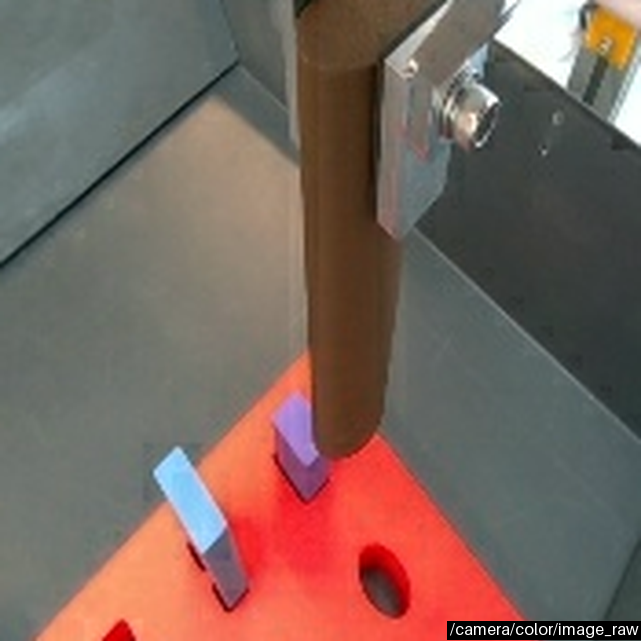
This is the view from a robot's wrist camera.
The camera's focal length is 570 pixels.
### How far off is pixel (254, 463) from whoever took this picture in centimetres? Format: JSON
{"estimate_cm": 38.6}

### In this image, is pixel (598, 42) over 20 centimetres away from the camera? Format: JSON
{"estimate": true}

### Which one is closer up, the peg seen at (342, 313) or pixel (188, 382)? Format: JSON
{"estimate": "peg seen at (342, 313)"}

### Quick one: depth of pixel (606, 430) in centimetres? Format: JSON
{"estimate_cm": 44.7}

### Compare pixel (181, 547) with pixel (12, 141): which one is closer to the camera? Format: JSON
{"estimate": "pixel (181, 547)"}

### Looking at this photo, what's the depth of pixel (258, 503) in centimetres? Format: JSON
{"estimate_cm": 37.6}

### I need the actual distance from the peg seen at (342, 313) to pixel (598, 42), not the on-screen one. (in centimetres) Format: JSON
{"estimate_cm": 43.7}

